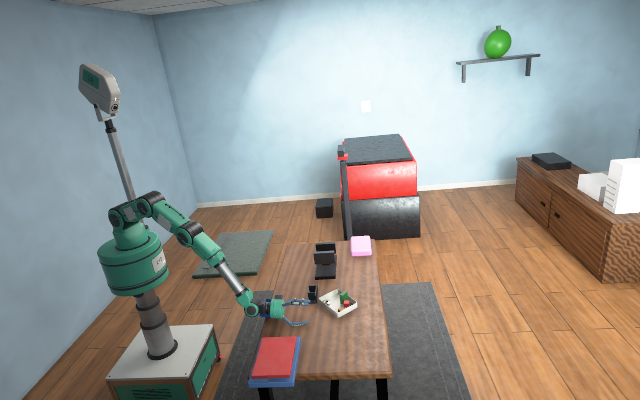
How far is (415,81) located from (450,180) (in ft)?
4.875

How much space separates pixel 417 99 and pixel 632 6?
264.9 cm

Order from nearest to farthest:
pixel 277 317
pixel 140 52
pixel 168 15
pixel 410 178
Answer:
pixel 277 317 < pixel 410 178 < pixel 140 52 < pixel 168 15

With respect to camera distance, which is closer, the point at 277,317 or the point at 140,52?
the point at 277,317

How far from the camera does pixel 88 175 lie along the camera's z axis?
362.5 cm

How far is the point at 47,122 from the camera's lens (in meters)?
3.189

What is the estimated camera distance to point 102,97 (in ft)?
7.115

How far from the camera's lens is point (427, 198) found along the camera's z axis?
534.7 cm

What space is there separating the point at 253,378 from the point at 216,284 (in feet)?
7.636

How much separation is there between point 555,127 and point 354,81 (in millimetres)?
2747

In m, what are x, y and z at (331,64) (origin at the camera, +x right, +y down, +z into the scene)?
(0.150, -1.769, 5.087)

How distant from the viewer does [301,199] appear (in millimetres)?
5813

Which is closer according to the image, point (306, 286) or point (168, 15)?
point (306, 286)

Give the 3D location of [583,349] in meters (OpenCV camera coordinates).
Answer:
(1.780, 1.010, 2.633)

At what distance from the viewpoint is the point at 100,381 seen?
284.3 centimetres

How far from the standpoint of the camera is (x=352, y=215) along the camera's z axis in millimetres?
4290

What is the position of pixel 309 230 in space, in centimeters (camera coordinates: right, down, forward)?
(-13.0, 37.7, 481.5)

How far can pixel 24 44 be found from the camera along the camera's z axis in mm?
3021

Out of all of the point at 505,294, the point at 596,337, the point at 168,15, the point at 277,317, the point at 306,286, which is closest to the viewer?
the point at 277,317

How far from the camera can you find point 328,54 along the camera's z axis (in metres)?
5.044

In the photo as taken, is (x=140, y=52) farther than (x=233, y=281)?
Yes

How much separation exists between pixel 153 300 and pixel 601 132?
5713mm

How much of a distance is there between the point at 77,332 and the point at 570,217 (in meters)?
4.525
